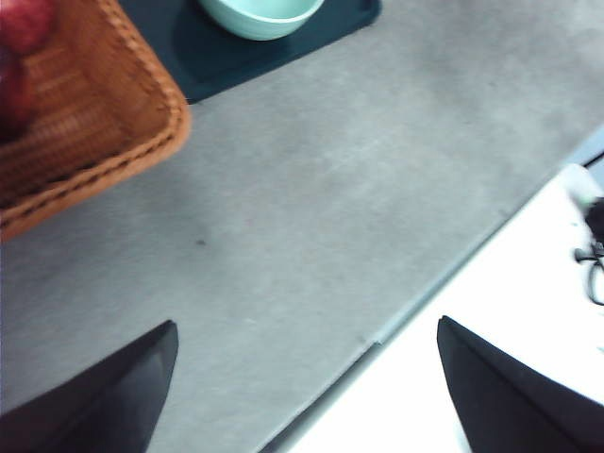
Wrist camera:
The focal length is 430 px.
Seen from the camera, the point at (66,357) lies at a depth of 29cm.
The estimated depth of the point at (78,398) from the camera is 8cm.
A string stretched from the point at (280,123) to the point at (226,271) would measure 15cm.
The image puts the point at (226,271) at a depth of 34cm.
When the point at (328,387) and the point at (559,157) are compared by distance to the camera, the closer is the point at (328,387).
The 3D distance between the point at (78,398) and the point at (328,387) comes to 29cm.
